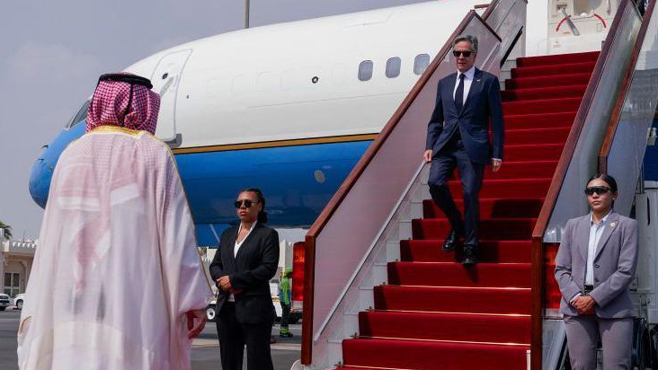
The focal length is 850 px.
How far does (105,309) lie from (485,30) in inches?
282

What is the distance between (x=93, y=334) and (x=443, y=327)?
11.4 feet

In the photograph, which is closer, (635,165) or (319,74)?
(635,165)

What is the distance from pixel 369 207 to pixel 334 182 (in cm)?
514

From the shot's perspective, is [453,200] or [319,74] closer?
[453,200]

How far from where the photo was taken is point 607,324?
499cm

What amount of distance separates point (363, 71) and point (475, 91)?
521 centimetres

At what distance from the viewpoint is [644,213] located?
8290 mm

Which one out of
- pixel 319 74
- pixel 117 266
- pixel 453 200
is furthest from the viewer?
pixel 319 74

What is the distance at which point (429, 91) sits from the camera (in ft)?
26.3

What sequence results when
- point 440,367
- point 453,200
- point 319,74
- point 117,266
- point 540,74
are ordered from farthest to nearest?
point 319,74
point 540,74
point 453,200
point 440,367
point 117,266

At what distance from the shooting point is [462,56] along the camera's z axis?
22.3ft

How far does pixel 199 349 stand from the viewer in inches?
494

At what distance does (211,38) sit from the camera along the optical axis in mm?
14589

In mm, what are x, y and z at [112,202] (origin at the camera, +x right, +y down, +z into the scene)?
(-775, 63, 3045)

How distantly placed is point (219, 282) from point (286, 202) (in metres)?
6.92

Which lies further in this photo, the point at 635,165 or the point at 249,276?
the point at 635,165

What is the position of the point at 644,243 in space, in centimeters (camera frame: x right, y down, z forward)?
(306, 57, 826)

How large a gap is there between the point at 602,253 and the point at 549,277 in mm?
361

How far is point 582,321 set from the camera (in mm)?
5043

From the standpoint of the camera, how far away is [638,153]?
24.4ft

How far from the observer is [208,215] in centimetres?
1391

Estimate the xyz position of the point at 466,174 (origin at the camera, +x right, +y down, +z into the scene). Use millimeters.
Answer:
(1058, -80, 6563)
